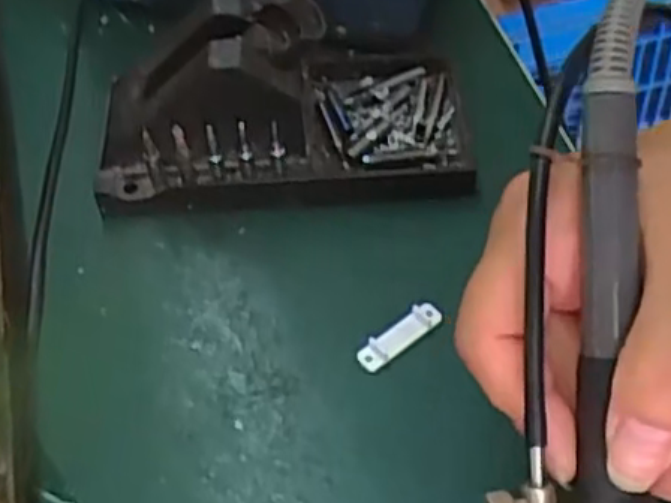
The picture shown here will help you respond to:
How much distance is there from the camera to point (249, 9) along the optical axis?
1.207 ft

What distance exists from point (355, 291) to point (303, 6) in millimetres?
116

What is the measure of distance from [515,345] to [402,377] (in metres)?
0.12

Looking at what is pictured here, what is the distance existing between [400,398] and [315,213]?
95 mm

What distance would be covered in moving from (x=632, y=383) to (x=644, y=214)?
0.04 metres

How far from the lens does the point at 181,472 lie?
1.077 ft

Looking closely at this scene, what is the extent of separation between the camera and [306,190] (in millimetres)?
390

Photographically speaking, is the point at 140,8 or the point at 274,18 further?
the point at 140,8

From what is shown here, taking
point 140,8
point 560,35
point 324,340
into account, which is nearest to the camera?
point 324,340

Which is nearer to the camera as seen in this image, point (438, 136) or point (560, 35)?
point (438, 136)

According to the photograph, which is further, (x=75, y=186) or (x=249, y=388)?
(x=75, y=186)

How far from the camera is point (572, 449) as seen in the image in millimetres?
224

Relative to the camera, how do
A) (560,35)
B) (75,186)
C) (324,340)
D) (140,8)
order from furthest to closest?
(560,35) > (140,8) > (75,186) > (324,340)

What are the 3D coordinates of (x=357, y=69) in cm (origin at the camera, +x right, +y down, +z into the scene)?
(1.0, -8.5, 43.3)

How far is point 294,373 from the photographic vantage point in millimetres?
347

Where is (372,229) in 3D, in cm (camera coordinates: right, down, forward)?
(1.6, -0.9, 39.3)

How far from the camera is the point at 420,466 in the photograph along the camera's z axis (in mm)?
324

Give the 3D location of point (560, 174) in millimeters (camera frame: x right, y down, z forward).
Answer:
(55, -19, 228)

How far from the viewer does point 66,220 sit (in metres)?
0.39

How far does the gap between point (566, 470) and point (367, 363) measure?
13.1 centimetres

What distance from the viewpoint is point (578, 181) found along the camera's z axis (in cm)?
22.6

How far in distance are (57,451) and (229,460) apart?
6.1 cm

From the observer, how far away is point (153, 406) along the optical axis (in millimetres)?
342
